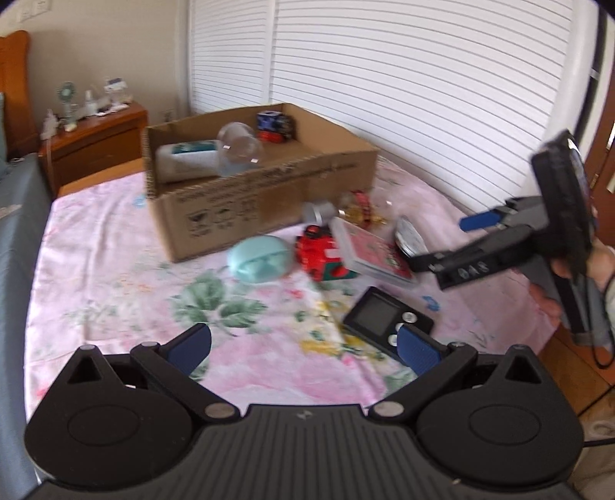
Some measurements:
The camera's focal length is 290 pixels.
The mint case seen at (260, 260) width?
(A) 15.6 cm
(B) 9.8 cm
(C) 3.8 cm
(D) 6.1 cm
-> D
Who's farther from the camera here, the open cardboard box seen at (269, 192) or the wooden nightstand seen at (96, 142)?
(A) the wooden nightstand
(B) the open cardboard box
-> A
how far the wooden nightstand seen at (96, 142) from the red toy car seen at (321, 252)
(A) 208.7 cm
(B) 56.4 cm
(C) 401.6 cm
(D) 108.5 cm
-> D
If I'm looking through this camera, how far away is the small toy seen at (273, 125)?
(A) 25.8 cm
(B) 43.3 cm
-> B
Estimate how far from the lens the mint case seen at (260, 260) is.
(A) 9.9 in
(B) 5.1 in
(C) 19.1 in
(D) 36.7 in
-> A
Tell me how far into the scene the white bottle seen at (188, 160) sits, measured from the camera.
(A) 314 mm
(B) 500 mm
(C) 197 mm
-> A
